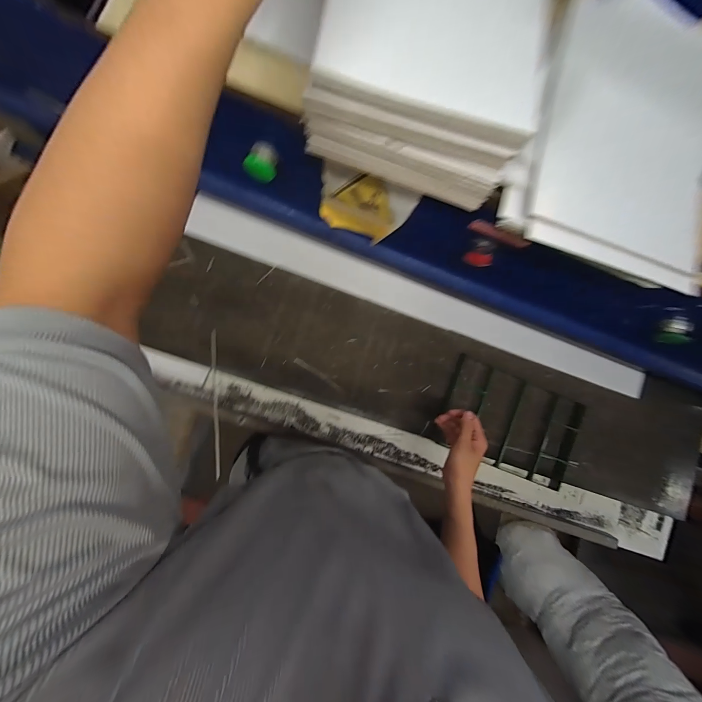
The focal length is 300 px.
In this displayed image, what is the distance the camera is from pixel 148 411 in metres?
0.190

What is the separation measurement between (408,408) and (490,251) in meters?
0.356

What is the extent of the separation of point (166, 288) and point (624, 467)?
3.716 feet

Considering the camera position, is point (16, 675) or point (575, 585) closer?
point (16, 675)

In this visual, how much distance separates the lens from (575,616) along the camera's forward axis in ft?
4.014

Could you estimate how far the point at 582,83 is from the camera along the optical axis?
0.400 metres

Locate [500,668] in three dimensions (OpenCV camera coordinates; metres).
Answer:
(0.116, 0.246, 0.229)

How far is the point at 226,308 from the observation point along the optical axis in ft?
2.015

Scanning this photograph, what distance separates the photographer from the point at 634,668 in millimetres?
1075

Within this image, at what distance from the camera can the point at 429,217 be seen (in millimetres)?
403

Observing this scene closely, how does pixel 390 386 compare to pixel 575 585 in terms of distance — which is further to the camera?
pixel 575 585

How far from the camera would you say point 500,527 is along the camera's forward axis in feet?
4.998

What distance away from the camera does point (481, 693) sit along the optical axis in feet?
0.644

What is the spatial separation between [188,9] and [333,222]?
34.3 cm

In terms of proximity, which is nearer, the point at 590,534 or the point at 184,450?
the point at 184,450

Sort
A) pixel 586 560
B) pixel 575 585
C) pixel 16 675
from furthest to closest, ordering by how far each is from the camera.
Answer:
1. pixel 586 560
2. pixel 575 585
3. pixel 16 675

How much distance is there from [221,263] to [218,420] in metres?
0.326

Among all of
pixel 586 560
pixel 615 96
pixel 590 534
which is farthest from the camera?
pixel 586 560

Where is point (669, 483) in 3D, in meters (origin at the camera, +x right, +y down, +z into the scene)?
(0.770, 0.320, 0.715)

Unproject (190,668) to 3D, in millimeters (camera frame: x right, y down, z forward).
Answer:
(-74, 146, 136)

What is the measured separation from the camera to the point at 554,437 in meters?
0.694

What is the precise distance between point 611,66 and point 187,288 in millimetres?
733

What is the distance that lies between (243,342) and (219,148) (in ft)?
1.132
